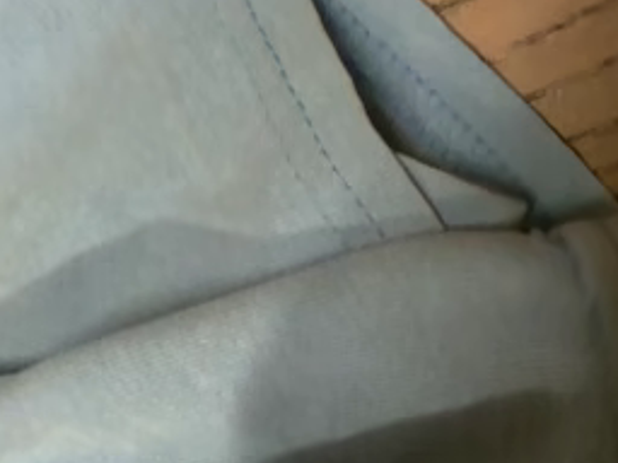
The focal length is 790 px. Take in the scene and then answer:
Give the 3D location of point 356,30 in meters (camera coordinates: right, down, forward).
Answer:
(0.008, -0.033, 0.131)

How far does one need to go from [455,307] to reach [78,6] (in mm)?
85

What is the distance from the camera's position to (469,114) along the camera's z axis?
0.127 m

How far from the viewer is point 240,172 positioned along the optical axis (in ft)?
0.452

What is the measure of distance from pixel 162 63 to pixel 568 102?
6.8 cm

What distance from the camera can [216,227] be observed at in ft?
0.468

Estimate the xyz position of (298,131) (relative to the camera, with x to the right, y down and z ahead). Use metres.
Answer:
(-0.002, -0.016, 0.131)

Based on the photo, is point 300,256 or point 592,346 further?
point 300,256

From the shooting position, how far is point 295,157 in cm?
13.2

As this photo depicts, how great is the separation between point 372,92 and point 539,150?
0.095ft

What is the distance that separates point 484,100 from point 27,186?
0.090 meters

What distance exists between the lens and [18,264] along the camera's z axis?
163 millimetres

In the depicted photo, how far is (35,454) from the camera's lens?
0.501 feet

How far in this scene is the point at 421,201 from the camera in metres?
0.122

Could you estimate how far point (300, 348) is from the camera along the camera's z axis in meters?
0.128

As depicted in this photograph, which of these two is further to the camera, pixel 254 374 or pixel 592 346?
pixel 254 374

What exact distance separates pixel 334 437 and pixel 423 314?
0.028 metres

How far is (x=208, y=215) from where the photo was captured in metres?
0.143

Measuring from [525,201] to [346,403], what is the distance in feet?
0.143

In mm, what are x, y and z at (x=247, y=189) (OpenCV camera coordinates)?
(-11, -7, 138)
